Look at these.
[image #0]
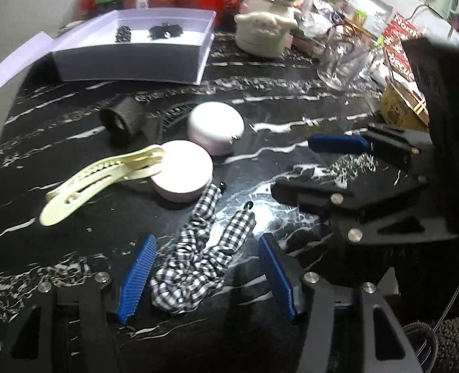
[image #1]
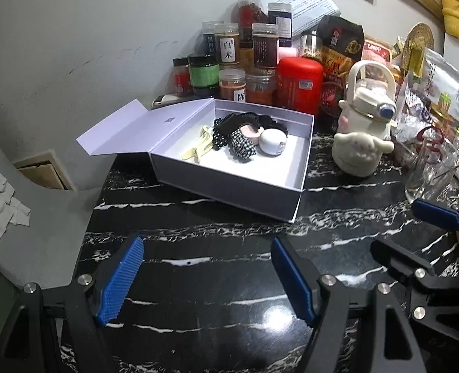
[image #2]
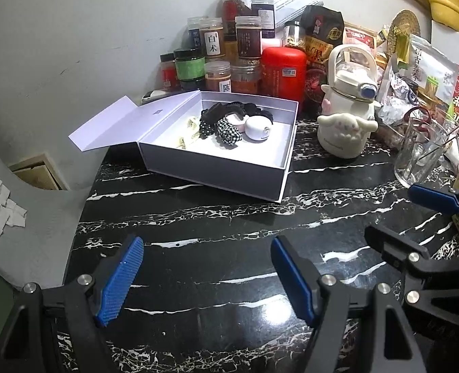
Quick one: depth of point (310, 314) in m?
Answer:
0.063
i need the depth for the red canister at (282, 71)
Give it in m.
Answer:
0.373
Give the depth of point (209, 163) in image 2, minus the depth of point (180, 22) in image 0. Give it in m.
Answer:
-0.054
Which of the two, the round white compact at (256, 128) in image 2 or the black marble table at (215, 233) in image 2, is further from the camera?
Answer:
round white compact
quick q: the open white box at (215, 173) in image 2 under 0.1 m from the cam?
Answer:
No
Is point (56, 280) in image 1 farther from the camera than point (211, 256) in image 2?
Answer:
Yes
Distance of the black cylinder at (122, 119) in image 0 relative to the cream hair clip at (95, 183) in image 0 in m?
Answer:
0.059
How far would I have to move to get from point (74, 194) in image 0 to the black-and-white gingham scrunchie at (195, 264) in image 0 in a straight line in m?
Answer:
0.106
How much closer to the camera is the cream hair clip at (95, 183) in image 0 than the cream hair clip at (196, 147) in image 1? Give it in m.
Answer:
0.223
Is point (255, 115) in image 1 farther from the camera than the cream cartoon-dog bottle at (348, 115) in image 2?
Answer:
Yes
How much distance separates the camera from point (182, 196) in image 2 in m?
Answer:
0.296
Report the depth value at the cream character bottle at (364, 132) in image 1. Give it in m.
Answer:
0.263
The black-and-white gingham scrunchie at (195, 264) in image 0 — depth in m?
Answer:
0.125
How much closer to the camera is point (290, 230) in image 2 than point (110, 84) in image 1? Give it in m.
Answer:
0.257
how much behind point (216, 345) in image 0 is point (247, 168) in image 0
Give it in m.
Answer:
0.081
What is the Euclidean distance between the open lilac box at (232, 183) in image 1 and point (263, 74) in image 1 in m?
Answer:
0.295
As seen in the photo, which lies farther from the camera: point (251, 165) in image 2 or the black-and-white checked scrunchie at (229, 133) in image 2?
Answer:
black-and-white checked scrunchie at (229, 133) in image 2
